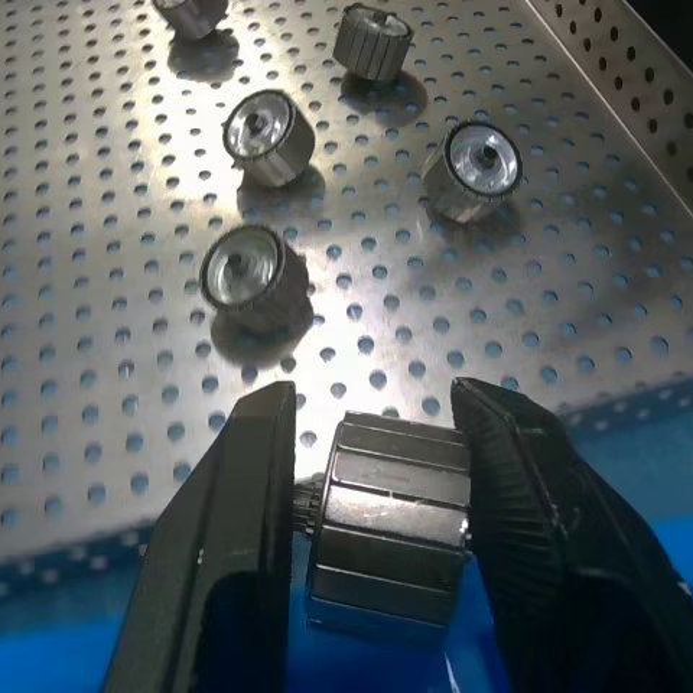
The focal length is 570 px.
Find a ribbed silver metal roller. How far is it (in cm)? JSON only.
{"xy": [374, 39], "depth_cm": 26.1}
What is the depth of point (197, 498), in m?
0.075
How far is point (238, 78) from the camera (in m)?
0.295
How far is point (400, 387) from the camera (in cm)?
21.0
